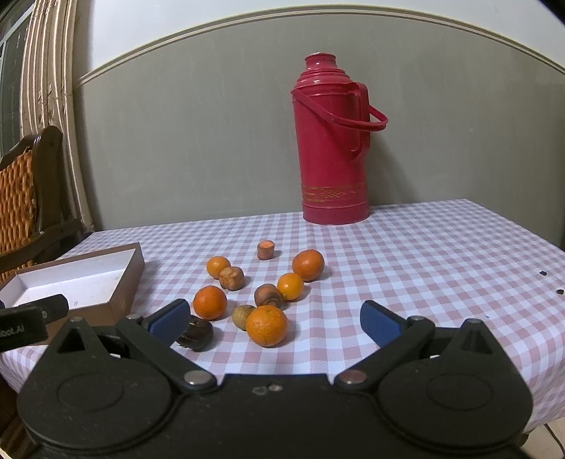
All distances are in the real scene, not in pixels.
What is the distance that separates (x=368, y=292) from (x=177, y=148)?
2.015 feet

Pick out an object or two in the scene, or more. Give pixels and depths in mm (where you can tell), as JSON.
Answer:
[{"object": "tall red thermos", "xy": [333, 159], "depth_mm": 489}, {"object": "dark fruit", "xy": [194, 333]}, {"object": "small carrot-like stub", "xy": [265, 249], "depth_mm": 406}, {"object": "biggest orange", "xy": [266, 324], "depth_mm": 223}]

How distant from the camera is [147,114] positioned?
634 millimetres

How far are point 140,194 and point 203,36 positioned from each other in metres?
0.503

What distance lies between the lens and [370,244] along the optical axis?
16.44 inches

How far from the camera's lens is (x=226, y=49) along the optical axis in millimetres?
553

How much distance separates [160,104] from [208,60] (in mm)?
182

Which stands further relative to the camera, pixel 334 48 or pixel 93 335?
pixel 334 48

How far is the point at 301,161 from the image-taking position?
21.41 inches

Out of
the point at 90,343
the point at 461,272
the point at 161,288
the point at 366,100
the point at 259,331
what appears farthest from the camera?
the point at 366,100

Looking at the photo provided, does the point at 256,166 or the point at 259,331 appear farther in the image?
the point at 256,166

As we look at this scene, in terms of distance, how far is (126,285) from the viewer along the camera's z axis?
12.44 inches

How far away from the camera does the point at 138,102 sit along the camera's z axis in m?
0.622

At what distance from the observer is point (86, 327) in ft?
0.232

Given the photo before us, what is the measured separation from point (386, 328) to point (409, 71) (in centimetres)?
69.9

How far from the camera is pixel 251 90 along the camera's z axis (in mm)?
589

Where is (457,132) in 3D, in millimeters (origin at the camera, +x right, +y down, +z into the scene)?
(498, -293, 551)

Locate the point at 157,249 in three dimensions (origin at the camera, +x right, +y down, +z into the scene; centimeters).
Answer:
(-24.7, 2.2, 51.2)
